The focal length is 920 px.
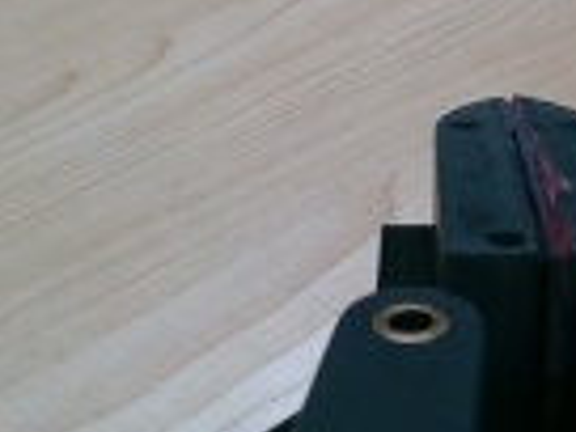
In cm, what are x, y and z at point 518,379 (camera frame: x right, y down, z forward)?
(2.1, 1.4, 8.1)

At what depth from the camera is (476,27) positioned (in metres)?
0.315

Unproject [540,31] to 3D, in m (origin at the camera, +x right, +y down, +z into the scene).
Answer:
(0.089, -0.065, 0.312)

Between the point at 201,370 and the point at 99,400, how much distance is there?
0.075 ft

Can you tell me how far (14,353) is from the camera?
22.8cm

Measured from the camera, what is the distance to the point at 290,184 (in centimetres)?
26.4

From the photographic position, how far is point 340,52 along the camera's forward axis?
305mm

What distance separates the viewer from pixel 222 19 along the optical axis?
1.039 ft

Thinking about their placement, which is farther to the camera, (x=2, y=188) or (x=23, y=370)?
(x=2, y=188)

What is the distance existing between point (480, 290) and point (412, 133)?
7.91 inches

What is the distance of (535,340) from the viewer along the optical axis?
0.265 ft

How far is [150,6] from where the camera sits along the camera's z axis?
0.322 meters

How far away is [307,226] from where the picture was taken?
25.3 cm

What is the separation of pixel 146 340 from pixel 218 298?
2.0 cm

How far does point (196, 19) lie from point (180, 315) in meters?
0.123

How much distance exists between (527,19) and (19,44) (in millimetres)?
172

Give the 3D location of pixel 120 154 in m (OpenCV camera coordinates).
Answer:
(-0.047, -0.018, 0.272)

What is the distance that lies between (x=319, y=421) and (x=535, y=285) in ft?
0.090

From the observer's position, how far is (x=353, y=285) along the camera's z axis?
0.239 metres
